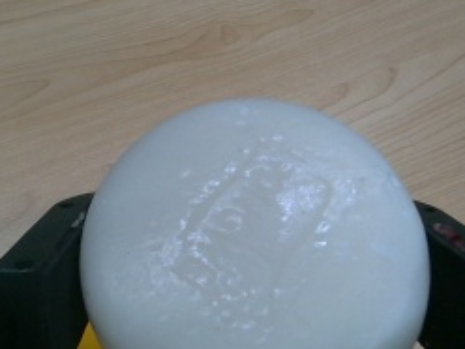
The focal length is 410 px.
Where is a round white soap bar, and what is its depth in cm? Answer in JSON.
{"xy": [257, 274], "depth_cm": 6.7}
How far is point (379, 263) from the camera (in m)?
0.068
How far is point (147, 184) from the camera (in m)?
0.075
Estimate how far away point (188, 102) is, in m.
0.215
